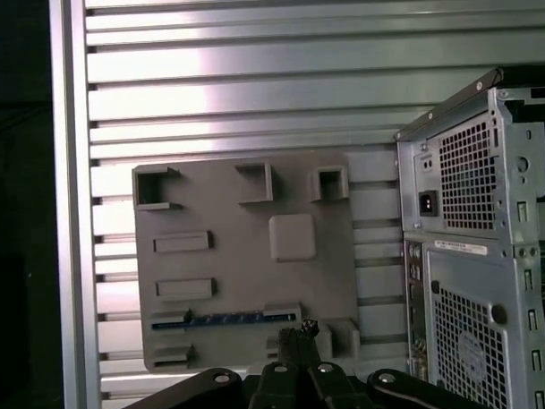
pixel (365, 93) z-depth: 15 inches.
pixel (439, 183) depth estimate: 12 inches.
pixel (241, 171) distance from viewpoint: 14 inches.
